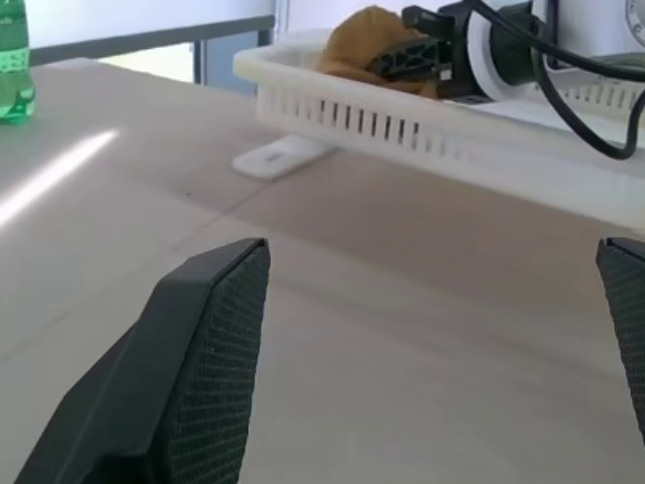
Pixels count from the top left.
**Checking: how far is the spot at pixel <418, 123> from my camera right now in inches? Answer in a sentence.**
The distance from the camera to the spot at pixel <418, 123> is 14.0 inches.

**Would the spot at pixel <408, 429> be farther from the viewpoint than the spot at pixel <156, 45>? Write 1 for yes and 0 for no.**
0

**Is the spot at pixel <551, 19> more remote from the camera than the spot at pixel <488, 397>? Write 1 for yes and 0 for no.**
1

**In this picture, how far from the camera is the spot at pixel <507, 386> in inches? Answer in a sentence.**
Looking through the camera, the spot at pixel <507, 386> is about 11.1 inches away.

